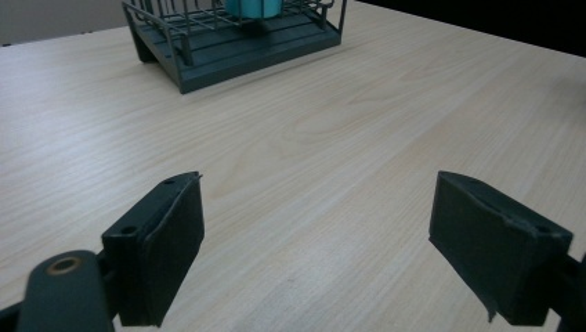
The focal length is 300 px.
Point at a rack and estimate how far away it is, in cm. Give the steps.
Pixel: (235, 38)
Edge pixels: (147, 47), (329, 47)
Apparent size = 329 - 147 = 182 px
Physical size ≈ 21.1 cm
Depth = focal length × physical size / apparent size = 300 × 21.1 / 182 = 34.8 cm
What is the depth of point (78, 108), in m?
0.24
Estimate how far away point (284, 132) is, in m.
0.23
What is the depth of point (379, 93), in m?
0.29
